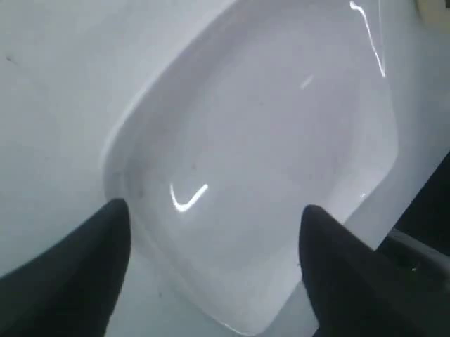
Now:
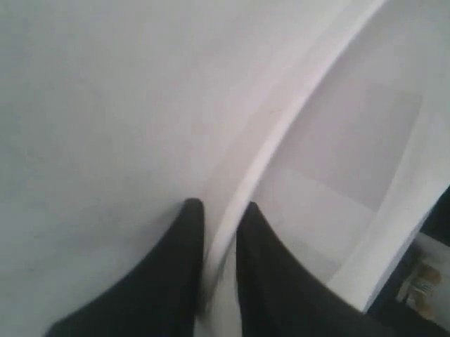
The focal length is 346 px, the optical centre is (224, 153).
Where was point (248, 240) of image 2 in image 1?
on the gripper
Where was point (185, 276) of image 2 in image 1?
on the gripper
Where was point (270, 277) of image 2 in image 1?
on the gripper
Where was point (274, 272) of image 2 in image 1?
on the gripper
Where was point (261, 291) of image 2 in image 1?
on the gripper
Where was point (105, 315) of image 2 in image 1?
on the gripper
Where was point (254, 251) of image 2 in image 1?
on the gripper
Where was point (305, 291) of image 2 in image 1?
on the gripper
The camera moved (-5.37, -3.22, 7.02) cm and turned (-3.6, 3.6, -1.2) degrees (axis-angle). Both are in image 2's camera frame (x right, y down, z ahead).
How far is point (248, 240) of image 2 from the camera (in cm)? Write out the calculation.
In image 1: it moves with the camera, so can't triangulate
Depth ≈ 9.9 cm
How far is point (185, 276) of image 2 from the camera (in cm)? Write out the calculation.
In image 1: it moves with the camera, so can't triangulate
Depth ≈ 8.1 cm
